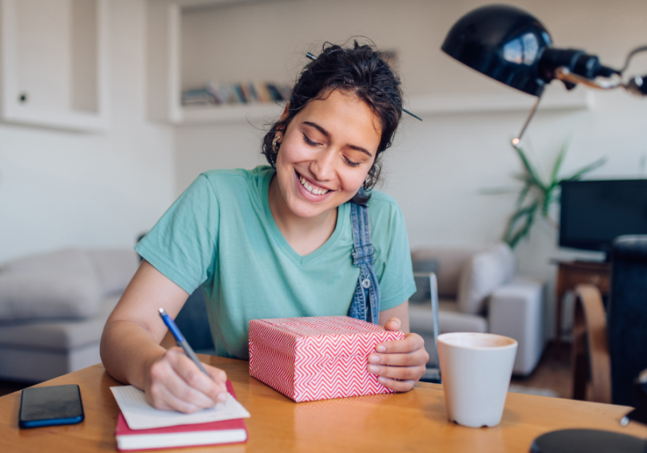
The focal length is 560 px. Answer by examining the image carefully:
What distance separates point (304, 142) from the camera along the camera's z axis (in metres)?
1.06

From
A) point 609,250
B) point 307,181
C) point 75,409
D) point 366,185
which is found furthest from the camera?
point 609,250

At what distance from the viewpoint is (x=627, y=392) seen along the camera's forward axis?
155cm

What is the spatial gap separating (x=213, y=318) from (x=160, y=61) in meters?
4.05

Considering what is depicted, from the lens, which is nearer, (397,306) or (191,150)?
(397,306)

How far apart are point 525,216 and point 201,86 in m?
3.01

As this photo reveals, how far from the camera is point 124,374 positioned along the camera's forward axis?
0.82 metres

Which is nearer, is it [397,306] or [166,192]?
[397,306]

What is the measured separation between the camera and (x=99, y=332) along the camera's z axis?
2870 millimetres

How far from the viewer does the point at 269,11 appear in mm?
4825

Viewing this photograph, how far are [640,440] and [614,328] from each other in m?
1.07

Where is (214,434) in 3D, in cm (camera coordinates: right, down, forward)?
(-12, 23, 62)

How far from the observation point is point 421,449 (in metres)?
0.63

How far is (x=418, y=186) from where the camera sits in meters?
4.41

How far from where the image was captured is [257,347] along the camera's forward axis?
891mm

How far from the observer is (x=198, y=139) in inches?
199

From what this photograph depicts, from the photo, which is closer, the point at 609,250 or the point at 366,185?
the point at 366,185

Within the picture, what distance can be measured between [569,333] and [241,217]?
349 cm

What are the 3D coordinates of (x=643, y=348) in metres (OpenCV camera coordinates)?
(0.88, 0.33, 1.53)

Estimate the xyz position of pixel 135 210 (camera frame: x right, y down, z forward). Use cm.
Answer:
(-159, -13, 470)

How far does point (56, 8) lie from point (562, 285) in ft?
12.7

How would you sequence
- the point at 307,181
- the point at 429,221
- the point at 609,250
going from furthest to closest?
the point at 429,221 → the point at 609,250 → the point at 307,181

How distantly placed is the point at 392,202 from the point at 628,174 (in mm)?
3243
